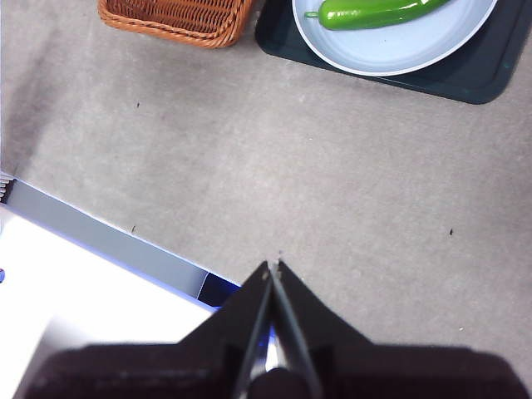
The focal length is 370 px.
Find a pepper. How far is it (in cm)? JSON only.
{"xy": [374, 13], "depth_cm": 37.3}
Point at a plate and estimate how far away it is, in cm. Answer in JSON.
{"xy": [391, 54], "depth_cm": 38.7}
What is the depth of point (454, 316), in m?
0.336
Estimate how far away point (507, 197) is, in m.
0.338
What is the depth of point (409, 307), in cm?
34.9
